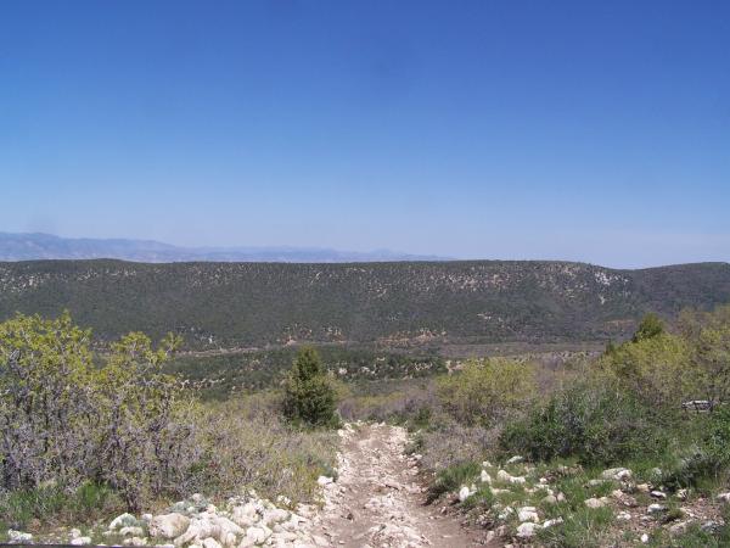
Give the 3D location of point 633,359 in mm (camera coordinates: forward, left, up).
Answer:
(21703, -10623, -3396)

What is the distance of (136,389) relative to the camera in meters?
8.47

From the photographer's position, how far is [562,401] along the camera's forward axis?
1176 centimetres

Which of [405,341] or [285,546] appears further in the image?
[405,341]

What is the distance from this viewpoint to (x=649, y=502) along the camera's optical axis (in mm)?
7703

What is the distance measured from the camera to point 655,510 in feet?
23.9

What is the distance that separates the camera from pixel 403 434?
2617cm

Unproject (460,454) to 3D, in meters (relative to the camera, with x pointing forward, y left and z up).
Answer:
(13.47, -2.35, -4.44)

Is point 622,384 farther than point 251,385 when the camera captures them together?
No

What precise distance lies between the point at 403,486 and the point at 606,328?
71964 mm

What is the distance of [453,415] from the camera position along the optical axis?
22812 mm

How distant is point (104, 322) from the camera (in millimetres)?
67500

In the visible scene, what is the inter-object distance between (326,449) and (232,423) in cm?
699

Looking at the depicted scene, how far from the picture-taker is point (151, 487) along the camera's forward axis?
312 inches

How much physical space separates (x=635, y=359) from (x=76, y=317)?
221 feet

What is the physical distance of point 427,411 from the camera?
97.3 ft

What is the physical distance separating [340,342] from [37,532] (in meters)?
71.9

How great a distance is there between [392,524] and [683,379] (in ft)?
36.4

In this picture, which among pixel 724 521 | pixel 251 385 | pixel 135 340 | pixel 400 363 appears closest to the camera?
pixel 724 521

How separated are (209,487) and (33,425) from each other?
110 inches

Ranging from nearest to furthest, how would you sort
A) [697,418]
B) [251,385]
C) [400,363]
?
1. [697,418]
2. [251,385]
3. [400,363]

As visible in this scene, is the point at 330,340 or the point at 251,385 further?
the point at 330,340

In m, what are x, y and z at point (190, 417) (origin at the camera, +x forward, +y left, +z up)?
(8.45, 2.69, -2.20)
